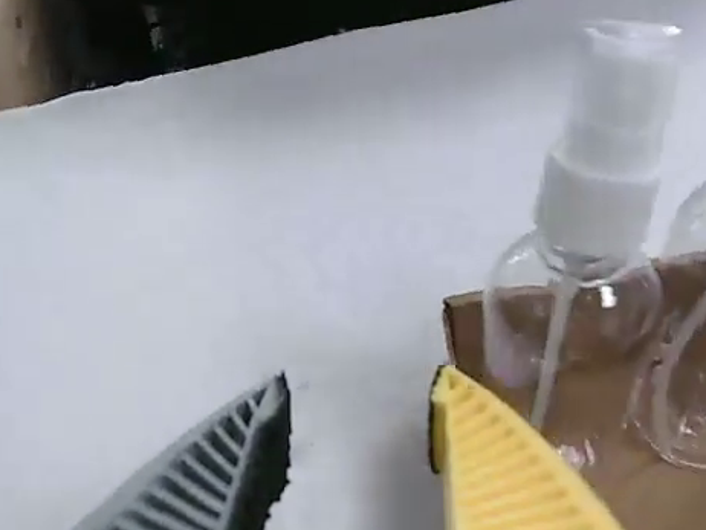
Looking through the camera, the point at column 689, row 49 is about 14 in away.
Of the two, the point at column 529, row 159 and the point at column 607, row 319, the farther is the point at column 529, row 159.
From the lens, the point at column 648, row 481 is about 9 in away.
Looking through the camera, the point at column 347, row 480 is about 9 in away.
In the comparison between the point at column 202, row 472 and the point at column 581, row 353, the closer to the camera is the point at column 202, row 472.
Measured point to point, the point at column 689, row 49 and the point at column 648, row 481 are 9 in apart.
